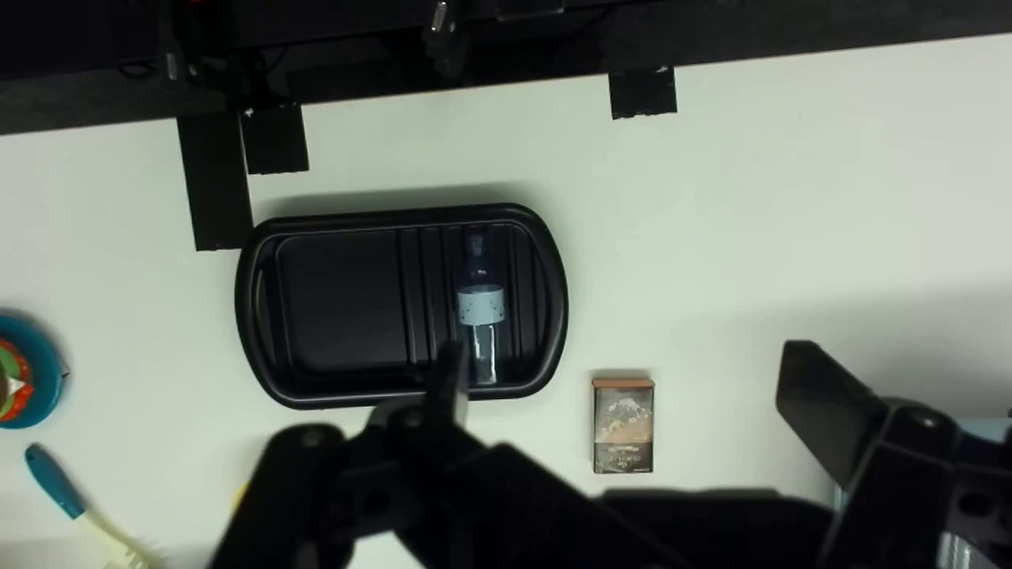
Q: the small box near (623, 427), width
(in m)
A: 0.049 m
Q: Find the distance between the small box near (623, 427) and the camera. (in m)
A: 0.473 m
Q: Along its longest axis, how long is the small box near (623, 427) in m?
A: 0.081 m
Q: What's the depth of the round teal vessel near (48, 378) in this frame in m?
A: 0.481 m
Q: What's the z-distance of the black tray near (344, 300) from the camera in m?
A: 0.476 m
